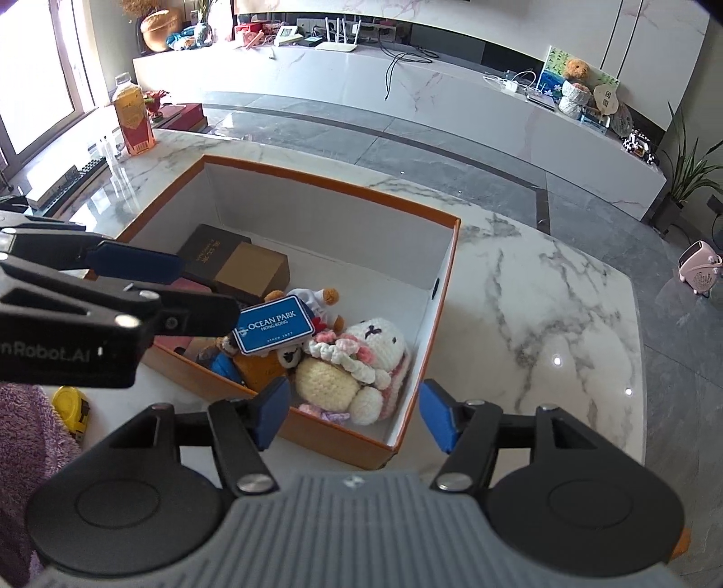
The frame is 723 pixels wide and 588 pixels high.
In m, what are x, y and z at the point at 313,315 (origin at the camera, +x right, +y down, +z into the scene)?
(-0.037, 0.009, 0.290)

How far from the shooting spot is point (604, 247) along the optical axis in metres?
1.10

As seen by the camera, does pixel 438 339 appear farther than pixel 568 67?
No

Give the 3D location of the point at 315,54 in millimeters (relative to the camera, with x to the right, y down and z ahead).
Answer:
(-204, -1249, 1343)

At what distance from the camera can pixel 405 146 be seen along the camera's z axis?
52.58 inches

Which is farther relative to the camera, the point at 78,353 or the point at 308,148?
the point at 308,148

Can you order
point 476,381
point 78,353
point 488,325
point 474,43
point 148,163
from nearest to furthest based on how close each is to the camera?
point 78,353 → point 476,381 → point 488,325 → point 148,163 → point 474,43

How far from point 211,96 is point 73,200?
1646 millimetres

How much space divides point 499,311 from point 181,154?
599 mm

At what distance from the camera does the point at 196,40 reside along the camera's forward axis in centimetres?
144.5

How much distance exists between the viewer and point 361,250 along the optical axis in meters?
0.37

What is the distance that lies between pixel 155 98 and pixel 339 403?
985mm

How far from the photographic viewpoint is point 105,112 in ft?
5.36

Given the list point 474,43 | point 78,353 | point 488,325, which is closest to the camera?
point 78,353

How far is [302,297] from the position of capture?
30.0cm

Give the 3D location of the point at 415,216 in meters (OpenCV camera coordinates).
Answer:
(0.055, -0.082, 0.306)

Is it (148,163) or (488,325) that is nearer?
(488,325)

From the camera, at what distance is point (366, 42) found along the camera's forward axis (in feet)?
4.54

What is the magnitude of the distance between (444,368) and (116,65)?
2962 mm

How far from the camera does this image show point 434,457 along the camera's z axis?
0.28m

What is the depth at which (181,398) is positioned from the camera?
0.29 meters

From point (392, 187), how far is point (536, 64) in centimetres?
149.6

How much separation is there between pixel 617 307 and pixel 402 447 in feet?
1.28
